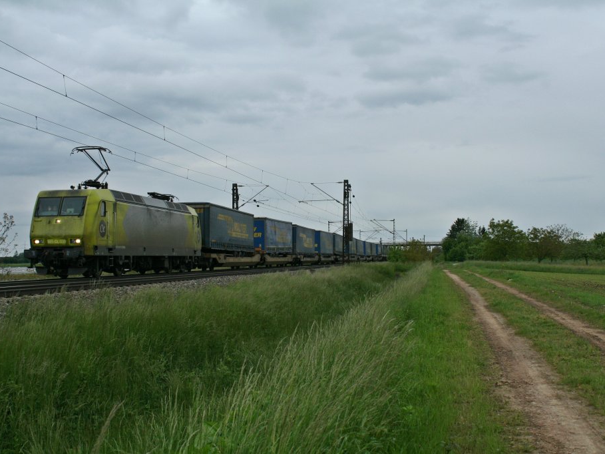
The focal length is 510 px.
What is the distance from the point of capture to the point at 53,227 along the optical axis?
59.8ft

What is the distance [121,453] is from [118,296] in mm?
7898

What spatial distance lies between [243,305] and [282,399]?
29.1 ft

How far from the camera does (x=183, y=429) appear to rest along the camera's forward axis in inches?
178

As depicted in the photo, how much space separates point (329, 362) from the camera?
600 centimetres

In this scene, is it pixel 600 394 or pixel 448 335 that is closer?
pixel 600 394

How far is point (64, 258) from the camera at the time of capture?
1770cm

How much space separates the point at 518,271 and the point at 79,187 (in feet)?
157

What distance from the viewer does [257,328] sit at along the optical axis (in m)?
12.8

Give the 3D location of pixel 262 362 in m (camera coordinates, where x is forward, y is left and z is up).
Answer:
(10.09, 0.78, -2.66)

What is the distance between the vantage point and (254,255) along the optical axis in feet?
122

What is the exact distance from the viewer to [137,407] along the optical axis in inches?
299

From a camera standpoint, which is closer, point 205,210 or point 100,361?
point 100,361

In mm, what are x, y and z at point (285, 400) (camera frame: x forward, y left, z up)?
(4042, 131, -1367)

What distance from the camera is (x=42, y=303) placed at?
29.3ft

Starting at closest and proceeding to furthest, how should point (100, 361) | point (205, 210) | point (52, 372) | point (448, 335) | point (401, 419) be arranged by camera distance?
point (401, 419) < point (52, 372) < point (100, 361) < point (448, 335) < point (205, 210)

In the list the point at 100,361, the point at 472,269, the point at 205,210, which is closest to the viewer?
the point at 100,361

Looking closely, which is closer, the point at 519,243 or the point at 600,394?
the point at 600,394

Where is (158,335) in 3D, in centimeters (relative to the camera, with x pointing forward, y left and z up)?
(942, 263, -199)

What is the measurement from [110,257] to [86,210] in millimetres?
2433

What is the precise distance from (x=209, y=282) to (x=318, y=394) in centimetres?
1351

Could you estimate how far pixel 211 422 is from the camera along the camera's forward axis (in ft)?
13.4

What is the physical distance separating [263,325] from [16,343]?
729 centimetres
